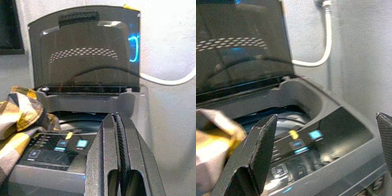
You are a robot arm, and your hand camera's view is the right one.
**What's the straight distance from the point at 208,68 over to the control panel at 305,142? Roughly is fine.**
Somewhere around 388 mm.

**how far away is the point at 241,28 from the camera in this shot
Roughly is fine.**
About 503 mm.

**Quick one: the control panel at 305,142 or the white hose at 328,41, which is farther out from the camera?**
The white hose lies farther out.

